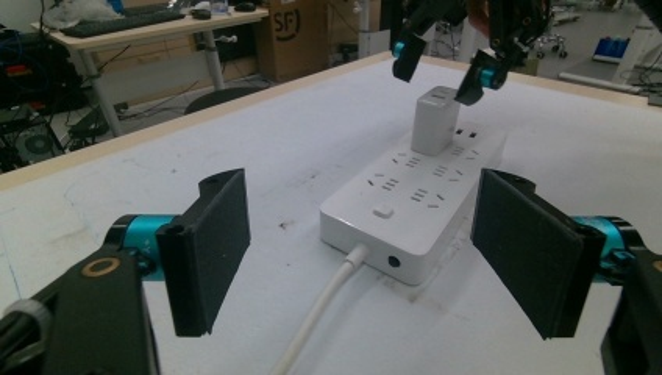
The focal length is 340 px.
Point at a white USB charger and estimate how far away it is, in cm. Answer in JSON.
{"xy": [436, 119], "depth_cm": 29.2}
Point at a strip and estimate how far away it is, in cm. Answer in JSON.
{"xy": [406, 194], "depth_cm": 26.5}
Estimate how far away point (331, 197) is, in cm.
26.4
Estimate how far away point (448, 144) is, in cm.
33.2
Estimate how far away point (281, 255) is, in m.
0.256
